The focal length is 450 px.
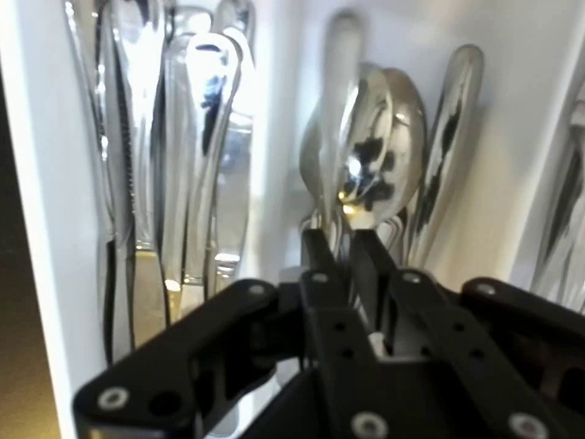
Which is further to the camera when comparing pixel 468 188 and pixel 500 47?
pixel 468 188

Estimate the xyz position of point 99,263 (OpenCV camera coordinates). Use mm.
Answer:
(-96, 22, 216)

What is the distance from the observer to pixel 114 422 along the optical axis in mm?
77

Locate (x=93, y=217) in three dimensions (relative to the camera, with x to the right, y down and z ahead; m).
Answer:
(-0.094, -0.001, 0.206)

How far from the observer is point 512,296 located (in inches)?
4.74

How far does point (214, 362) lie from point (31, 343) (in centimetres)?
22.3

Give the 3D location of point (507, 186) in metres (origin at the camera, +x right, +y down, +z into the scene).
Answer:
(0.089, -0.014, 0.192)

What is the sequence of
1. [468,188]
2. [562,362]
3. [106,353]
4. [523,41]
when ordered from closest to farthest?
1. [562,362]
2. [523,41]
3. [468,188]
4. [106,353]

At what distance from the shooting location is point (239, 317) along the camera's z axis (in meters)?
0.11

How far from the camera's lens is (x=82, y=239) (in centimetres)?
20.4

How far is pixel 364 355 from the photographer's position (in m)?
0.09

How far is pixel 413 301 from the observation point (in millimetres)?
116

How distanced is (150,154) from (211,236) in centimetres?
4.8

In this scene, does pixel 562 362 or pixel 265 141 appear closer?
pixel 562 362

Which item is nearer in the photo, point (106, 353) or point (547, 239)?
point (547, 239)

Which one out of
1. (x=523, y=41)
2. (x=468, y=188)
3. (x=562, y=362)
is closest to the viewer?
(x=562, y=362)

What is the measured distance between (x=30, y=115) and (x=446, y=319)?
16.0 centimetres

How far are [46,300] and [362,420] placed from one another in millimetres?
173

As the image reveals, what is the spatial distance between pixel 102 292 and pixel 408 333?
166mm

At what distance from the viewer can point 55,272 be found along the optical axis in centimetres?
19.1

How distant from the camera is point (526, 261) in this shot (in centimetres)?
20.3

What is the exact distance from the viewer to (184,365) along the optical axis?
0.299 feet

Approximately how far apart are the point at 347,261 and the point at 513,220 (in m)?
0.07
